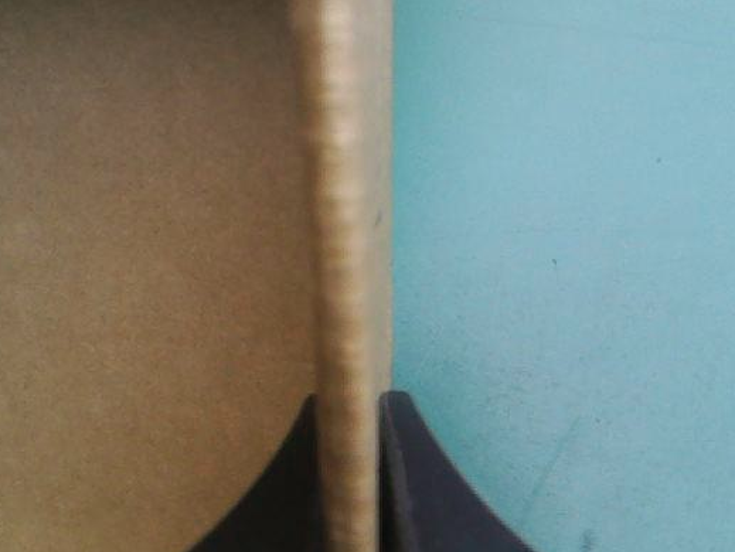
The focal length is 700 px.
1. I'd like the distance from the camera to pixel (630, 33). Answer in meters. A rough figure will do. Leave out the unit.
0.44
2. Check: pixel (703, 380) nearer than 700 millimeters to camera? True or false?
True.
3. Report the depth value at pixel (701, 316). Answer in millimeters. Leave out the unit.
378
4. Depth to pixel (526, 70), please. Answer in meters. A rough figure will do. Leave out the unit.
0.45
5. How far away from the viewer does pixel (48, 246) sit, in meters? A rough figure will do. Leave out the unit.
0.16
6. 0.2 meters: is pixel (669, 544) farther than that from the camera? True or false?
True.
